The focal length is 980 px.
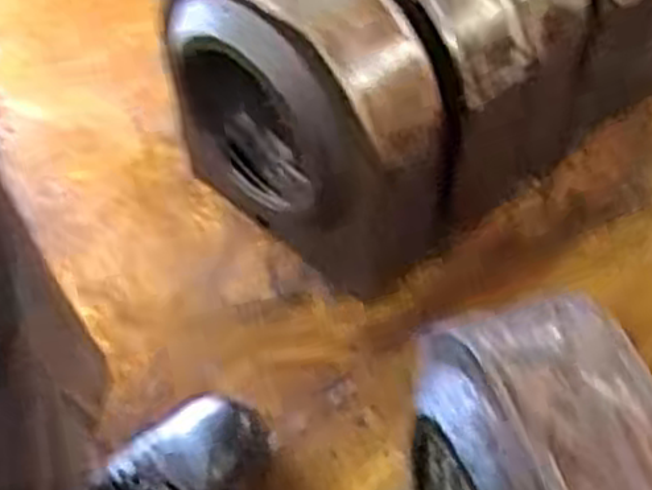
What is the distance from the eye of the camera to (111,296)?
100.8 centimetres

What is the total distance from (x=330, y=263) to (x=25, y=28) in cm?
58.6

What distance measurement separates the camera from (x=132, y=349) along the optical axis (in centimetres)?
95.6

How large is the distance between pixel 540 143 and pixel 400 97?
21.2 cm

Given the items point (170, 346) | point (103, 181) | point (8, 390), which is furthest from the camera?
point (103, 181)

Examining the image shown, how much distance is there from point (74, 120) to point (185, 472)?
49.8cm

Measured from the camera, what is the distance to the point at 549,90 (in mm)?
963

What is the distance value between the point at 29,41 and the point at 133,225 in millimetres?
341

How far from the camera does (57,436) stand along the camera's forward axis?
1.982 ft

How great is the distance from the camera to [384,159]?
2.826 feet

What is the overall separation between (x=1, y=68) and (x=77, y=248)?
0.275 meters

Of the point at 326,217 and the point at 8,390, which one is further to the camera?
the point at 326,217

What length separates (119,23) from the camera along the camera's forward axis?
1249mm

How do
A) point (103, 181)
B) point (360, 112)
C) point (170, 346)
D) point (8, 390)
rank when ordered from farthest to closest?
point (103, 181) → point (170, 346) → point (360, 112) → point (8, 390)

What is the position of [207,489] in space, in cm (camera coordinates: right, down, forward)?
(-9.7, 20.0, 80.2)

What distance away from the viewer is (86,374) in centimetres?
68.6

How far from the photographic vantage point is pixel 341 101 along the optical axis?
0.845 m

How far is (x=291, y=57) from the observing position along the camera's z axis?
0.840 meters

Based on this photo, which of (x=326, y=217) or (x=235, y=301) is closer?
(x=326, y=217)

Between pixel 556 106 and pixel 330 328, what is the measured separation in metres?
0.319

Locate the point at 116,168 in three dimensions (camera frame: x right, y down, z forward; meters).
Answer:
(-0.233, -0.085, 1.104)

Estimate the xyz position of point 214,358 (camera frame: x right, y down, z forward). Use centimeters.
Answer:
(-10.9, 11.1, 95.6)

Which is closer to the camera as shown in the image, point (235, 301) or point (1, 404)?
point (1, 404)
